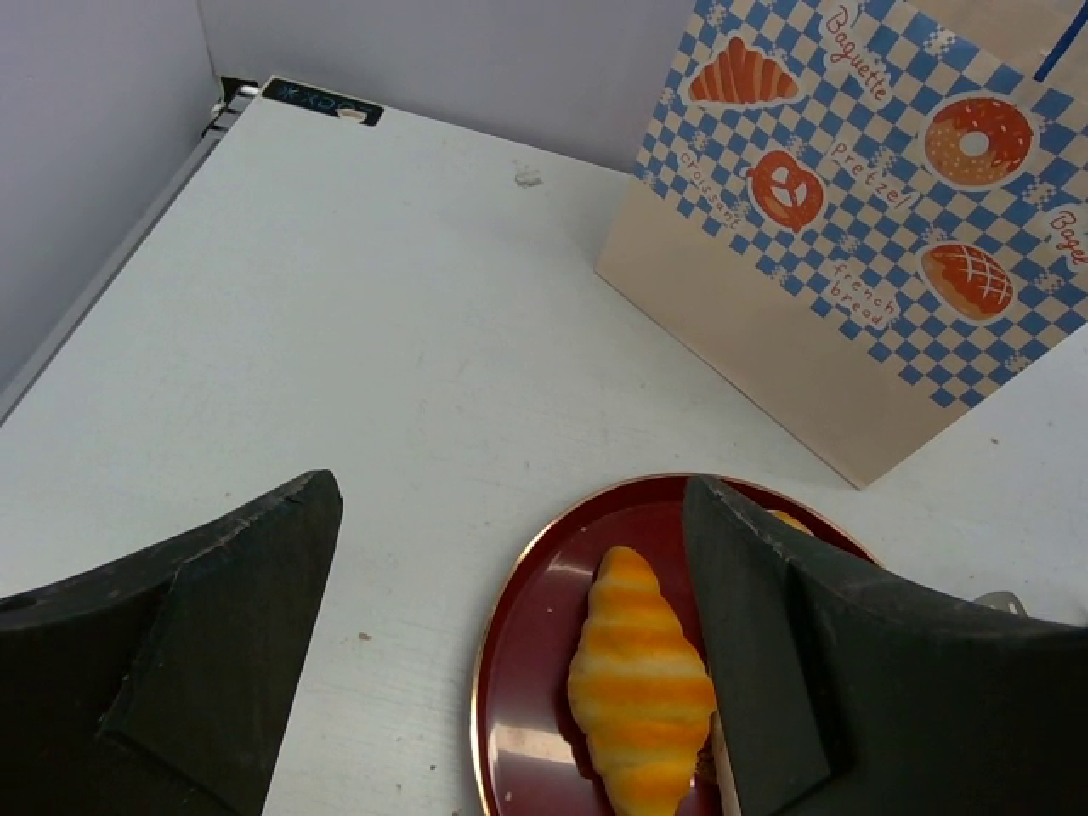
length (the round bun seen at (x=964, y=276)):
5.1 cm
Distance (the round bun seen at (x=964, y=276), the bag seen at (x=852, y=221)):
6.8 cm
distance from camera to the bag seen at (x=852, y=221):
39.6 cm
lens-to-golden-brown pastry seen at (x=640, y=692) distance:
34.3 cm
